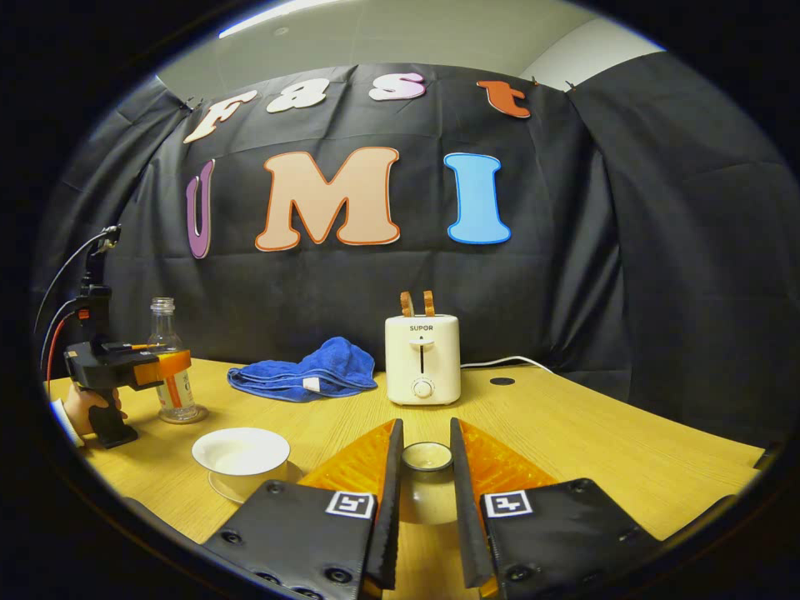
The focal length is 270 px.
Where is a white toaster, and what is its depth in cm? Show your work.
Location: (419, 336)
Edge pixels: (386, 360), (459, 359)
Apparent size = sqrt((459 - 386)^2 + (360 - 359)^2) = 73 px
Real size: about 12.9 cm
Depth = focal length * real size / apparent size = 270 * 12.9 / 73 = 47.7 cm
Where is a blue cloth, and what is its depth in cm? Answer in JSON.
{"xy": [338, 363], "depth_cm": 58.0}
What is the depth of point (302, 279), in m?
0.641
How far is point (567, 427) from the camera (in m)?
0.311
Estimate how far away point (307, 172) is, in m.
0.597
